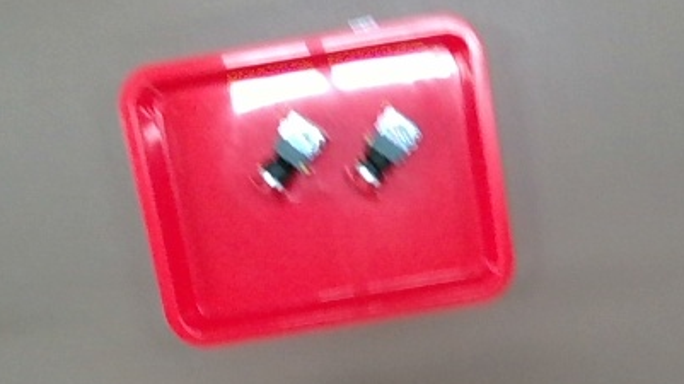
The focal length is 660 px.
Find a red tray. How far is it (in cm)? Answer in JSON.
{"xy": [251, 260], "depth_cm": 65.1}
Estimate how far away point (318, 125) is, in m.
0.628
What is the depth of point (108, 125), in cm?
63.0
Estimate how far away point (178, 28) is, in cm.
61.5
